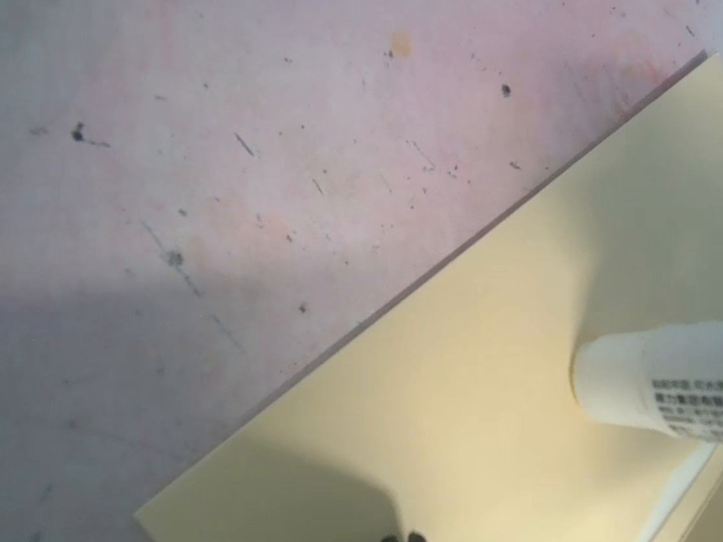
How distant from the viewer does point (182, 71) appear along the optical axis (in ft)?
0.315

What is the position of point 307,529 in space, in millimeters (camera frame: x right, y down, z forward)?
(-11, 51, 90)

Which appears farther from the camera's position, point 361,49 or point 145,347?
point 361,49

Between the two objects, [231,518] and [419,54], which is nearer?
[231,518]

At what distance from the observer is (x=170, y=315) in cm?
8.9

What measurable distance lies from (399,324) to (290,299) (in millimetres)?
26

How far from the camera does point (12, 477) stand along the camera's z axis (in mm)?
77

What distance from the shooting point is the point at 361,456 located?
9.6 centimetres

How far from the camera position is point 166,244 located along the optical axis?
0.296 feet

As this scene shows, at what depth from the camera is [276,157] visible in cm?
10.0

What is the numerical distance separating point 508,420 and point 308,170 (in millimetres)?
76

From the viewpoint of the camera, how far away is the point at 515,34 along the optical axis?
0.418ft

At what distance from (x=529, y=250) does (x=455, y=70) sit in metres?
0.050

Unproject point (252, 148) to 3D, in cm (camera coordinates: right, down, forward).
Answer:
(-2.3, -2.4, 9.8)

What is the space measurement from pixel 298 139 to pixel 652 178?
116 mm

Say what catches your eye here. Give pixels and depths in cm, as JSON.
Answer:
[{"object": "white tube", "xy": [664, 374], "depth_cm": 9.1}, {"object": "envelope", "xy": [466, 415], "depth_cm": 10.5}]

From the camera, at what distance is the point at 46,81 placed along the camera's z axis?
8.8 centimetres
